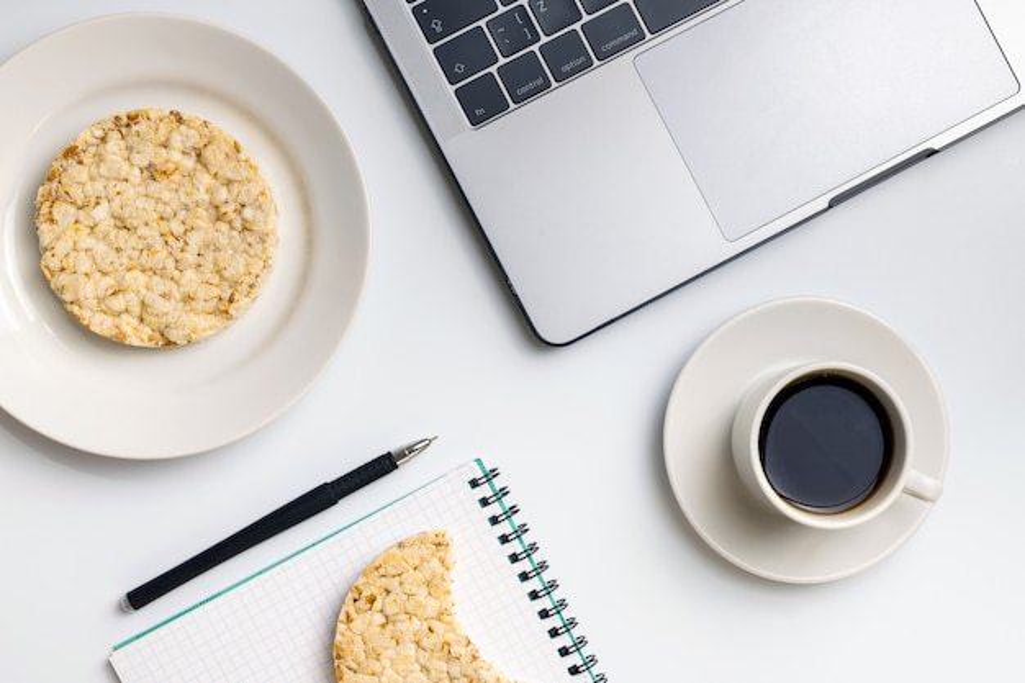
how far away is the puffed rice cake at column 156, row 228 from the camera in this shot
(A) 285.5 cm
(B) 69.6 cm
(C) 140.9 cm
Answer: B
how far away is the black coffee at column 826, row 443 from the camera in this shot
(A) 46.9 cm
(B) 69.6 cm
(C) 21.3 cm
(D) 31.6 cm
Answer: B
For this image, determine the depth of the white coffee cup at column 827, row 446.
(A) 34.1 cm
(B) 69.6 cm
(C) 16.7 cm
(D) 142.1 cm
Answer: B
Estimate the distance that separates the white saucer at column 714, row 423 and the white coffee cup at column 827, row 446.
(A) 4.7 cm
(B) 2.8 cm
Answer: A
